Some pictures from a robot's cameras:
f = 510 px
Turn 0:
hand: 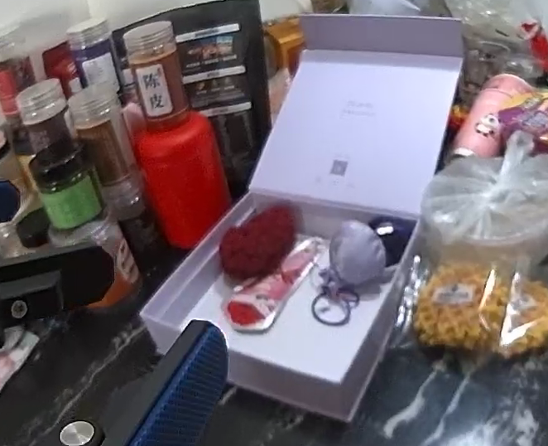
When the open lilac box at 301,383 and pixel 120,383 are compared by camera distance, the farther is pixel 120,383.
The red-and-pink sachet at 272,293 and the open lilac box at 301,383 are 0.145 m apart.
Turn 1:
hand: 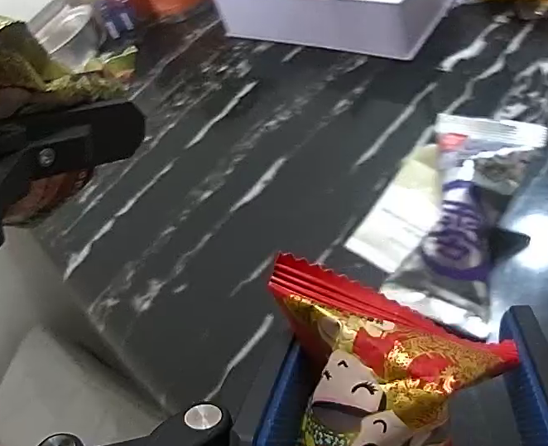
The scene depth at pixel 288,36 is 0.474 m.
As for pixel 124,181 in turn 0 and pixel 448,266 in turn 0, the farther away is pixel 124,181 in turn 0.
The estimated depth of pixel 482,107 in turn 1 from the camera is 0.351 m.
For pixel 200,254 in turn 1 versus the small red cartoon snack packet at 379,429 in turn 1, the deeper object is pixel 200,254 in turn 1.
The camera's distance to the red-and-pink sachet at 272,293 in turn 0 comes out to 0.544 m.
